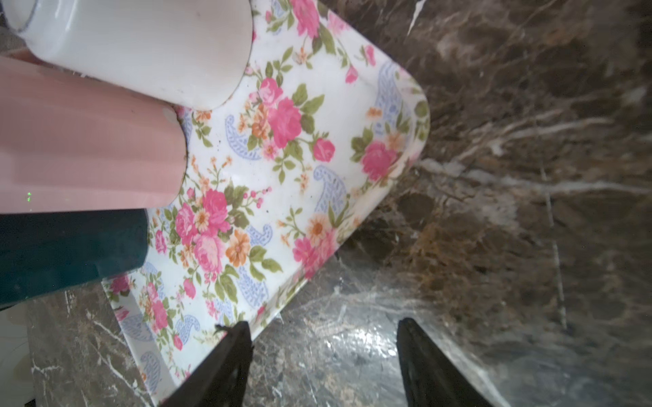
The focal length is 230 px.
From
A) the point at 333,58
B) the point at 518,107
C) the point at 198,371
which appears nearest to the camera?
the point at 198,371

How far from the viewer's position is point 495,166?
94 millimetres

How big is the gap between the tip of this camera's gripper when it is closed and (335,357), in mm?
50

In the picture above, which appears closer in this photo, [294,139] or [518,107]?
[518,107]

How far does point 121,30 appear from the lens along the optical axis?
0.10 m

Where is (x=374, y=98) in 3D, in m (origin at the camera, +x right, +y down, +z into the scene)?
(0.024, -0.047, 0.111)

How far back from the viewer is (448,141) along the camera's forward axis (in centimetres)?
10.1

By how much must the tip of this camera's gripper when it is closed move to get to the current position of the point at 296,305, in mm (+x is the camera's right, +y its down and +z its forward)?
(-17, 10, 46)

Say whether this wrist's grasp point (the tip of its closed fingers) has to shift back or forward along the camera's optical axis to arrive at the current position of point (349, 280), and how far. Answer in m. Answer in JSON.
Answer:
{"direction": "forward", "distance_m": 0.031}

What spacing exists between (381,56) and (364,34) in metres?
0.03

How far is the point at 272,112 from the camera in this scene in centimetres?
13.8

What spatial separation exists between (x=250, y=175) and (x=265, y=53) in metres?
0.07

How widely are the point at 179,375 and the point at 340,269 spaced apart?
189 mm

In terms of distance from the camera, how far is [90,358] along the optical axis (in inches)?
11.77

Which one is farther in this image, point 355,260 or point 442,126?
point 355,260

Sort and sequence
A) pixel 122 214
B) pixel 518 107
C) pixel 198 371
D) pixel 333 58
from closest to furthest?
1. pixel 198 371
2. pixel 518 107
3. pixel 333 58
4. pixel 122 214

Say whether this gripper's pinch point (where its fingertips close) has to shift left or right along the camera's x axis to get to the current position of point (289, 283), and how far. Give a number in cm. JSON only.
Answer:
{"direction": "left", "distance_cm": 2.0}

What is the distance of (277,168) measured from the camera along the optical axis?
13.9 cm

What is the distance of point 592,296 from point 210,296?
210 mm

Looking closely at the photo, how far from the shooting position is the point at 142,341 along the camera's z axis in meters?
0.21

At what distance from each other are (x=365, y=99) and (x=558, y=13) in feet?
0.24

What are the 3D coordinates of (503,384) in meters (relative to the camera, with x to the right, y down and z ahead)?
(0.075, 0.073, 0.096)

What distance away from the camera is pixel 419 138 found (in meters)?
0.09

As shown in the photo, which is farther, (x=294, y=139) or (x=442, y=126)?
(x=294, y=139)

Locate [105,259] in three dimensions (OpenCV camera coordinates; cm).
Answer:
(-17.8, 4.4, 18.3)

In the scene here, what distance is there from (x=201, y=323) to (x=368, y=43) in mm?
211

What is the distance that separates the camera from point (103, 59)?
0.10 m
